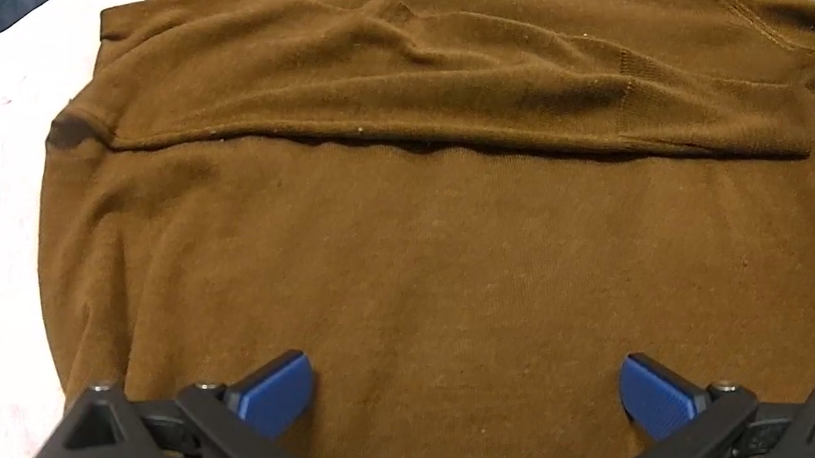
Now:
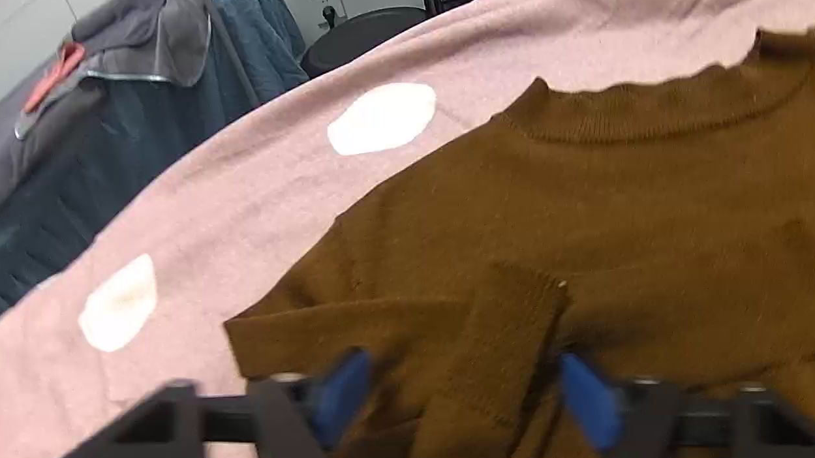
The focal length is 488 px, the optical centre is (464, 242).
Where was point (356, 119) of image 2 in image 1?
out of view
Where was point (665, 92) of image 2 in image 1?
out of view
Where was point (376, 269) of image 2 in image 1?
out of view
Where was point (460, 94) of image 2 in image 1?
out of view
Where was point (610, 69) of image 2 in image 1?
out of view
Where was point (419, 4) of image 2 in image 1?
out of view
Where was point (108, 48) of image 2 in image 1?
out of view
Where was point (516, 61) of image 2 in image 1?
out of view
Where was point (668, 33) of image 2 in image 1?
out of view
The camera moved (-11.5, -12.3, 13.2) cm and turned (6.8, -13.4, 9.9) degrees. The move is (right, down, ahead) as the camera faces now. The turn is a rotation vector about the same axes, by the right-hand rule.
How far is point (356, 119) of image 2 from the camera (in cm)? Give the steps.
Match in image 1: out of view, so can't triangulate
Depth by eye ≈ 29.1 cm
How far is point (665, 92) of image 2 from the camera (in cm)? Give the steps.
Match in image 1: out of view, so can't triangulate
Depth by eye ≈ 23.2 cm
